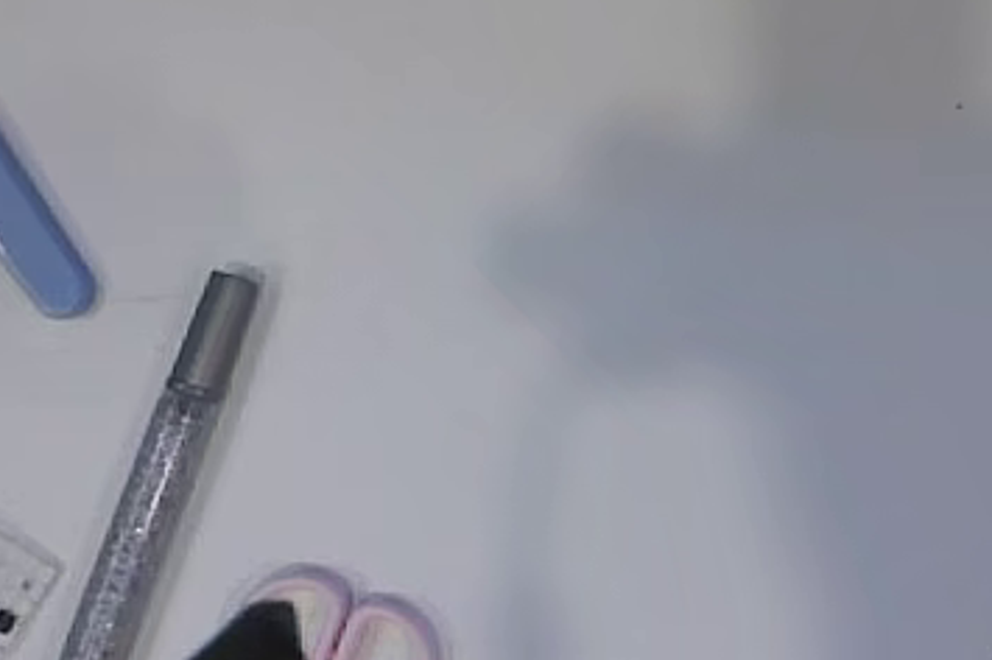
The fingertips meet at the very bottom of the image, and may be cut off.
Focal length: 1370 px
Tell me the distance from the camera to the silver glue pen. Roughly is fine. Roughly 346 millimeters
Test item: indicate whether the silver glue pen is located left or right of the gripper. Left
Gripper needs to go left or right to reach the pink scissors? Left
